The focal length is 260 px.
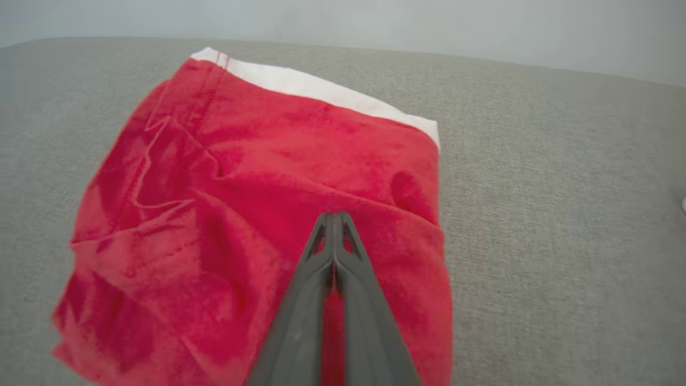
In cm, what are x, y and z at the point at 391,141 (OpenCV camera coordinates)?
(2.4, -2.4, 12.7)

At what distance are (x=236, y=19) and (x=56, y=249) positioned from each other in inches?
17.25

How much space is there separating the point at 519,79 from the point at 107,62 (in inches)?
16.10

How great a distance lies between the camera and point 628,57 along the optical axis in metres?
0.360

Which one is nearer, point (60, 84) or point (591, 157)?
point (591, 157)

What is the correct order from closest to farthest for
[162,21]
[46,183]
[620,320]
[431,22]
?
[620,320], [46,183], [431,22], [162,21]

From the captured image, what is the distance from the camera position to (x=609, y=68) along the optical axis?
0.377m

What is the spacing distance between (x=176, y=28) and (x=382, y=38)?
375mm

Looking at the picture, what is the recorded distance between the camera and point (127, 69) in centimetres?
25.0

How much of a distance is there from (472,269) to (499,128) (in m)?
0.118

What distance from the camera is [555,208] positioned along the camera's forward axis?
153mm

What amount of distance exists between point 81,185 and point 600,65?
62.7 cm

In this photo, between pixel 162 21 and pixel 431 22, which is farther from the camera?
pixel 162 21

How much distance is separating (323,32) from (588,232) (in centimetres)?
43.5

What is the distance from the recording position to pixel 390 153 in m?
0.121

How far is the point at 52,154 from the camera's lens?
18.2 cm

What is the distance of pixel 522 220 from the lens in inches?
5.84

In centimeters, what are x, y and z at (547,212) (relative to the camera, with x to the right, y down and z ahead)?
(12.1, 1.2, 15.2)

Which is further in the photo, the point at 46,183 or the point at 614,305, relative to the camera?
the point at 46,183

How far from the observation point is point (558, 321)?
0.120 meters

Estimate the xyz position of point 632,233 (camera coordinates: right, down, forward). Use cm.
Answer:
(16.9, 2.4, 14.4)

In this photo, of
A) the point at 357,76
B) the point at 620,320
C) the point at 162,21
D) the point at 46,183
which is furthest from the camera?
the point at 162,21

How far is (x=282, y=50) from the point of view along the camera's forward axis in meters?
0.277
